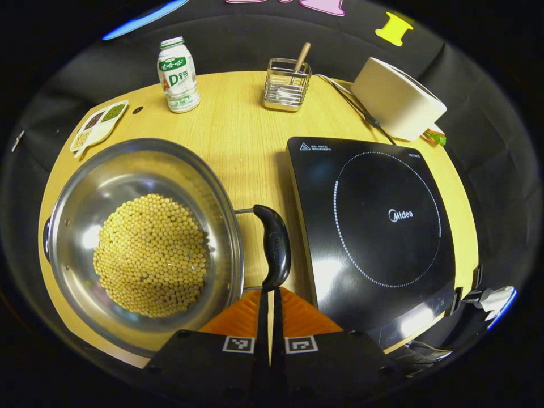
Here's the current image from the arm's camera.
the point at [328, 109] distance from viewpoint - 35.1 centimeters.
the black induction cooktop at [382, 226] camera distance - 17.8 centimeters.
more distant: the point at [180, 193] or the wooden table at [241, 131] - The wooden table at [241, 131].
viewer distance to the white toaster at [396, 99] - 23.6 centimeters.
farther from viewpoint the point at [371, 207] vs the point at [361, 279] - The point at [371, 207].
